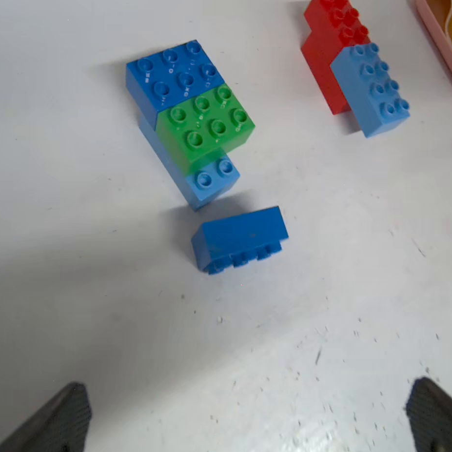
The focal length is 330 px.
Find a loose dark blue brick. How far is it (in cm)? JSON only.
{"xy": [240, 238], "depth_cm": 17.8}
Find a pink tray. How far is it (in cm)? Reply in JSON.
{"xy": [432, 23], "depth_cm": 35.1}
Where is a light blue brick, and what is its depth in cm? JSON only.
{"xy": [351, 57], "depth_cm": 24.4}
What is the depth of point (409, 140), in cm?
29.7
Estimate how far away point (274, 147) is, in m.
0.244
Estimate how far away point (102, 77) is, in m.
0.214
